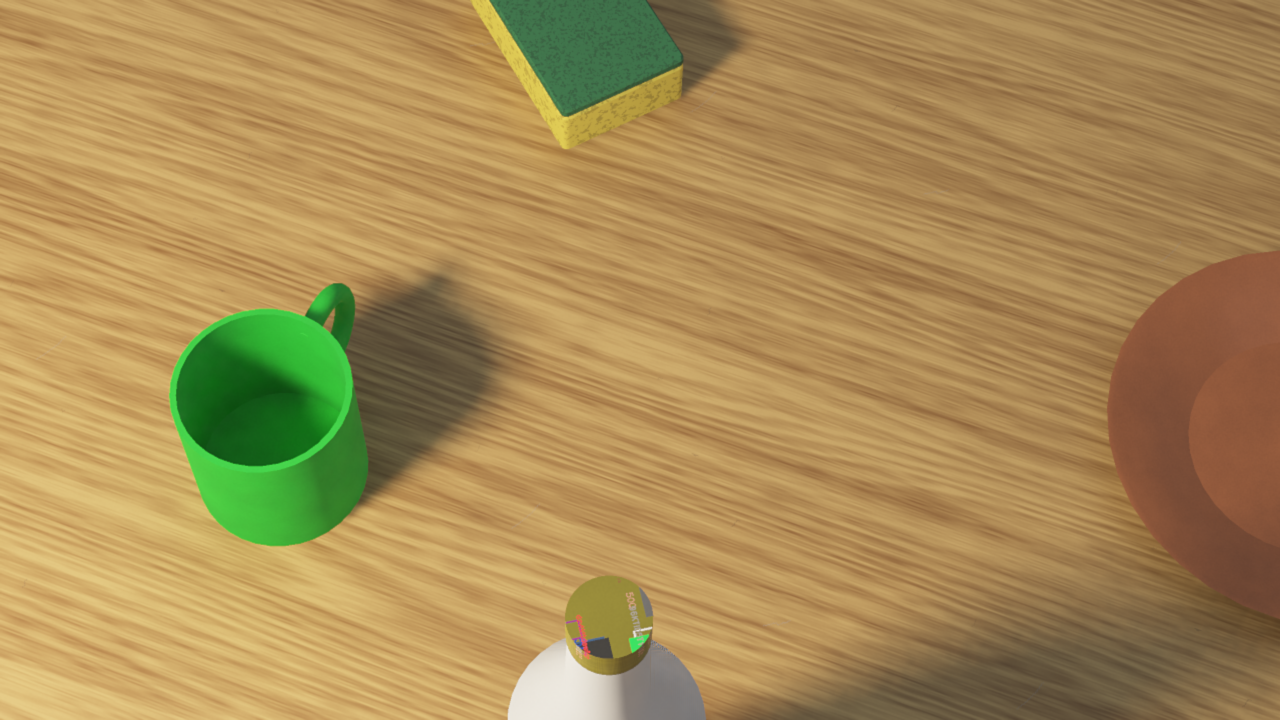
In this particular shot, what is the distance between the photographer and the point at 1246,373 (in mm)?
1189

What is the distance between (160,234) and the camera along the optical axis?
1.217m

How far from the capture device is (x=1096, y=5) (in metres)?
1.292

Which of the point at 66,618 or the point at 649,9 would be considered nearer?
the point at 66,618

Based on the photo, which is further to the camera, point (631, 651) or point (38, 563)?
point (38, 563)

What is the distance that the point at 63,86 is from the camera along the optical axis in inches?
49.44

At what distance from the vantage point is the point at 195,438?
113.5 centimetres

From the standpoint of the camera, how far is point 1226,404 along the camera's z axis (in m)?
1.181

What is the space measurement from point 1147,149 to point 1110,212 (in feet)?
0.147

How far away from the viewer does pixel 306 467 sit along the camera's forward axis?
1074mm

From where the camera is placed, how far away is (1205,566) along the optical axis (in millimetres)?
1127

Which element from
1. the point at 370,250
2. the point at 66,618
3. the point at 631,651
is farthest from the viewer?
the point at 370,250

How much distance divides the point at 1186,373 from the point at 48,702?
0.571 meters

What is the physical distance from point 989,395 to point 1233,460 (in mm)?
122

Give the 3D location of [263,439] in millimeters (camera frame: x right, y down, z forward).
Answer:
(-183, 39, 1162)

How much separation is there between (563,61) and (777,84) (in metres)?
0.120

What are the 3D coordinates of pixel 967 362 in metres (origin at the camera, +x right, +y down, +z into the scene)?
(0.164, 0.001, 1.193)
